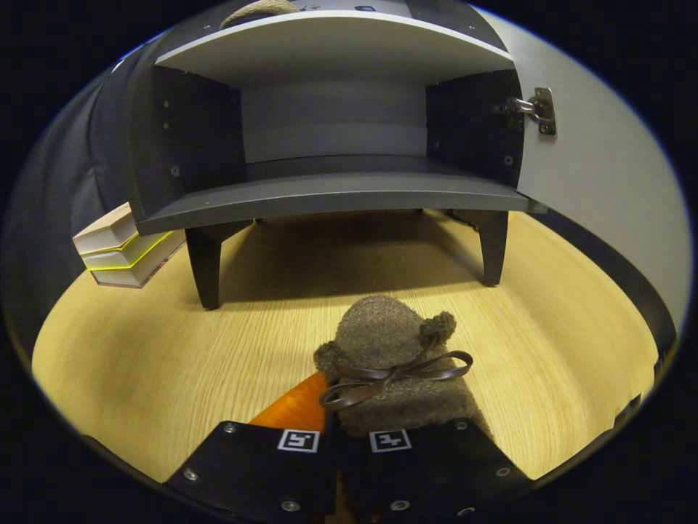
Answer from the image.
(1) Does the point at [368, 115] sit beyond the 22 cm mark from the camera? Reply YES or NO.
Solution: YES
(2) what's the real distance the point at [304, 161] to the cabinet near [337, 196]
Measure in cm.
Solution: 20.0 cm
(3) How far is the cabinet near [337, 196] from me, looking through this camera? Measure in cm.
Solution: 14.7 cm
(4) How much is the distance from the point at [395, 114] to the point at [406, 282]? Measure in cm.
Solution: 34.8 cm
(5) Distance of the point at [395, 114] from the lens? Measure in cm.
Solution: 35.0 cm
(6) Distance of the point at [406, 247] from the lens? Measure in cm.
Solution: 32.3 cm
(7) Depth estimate for the point at [304, 161], please. Measure in cm.
Solution: 30.2 cm
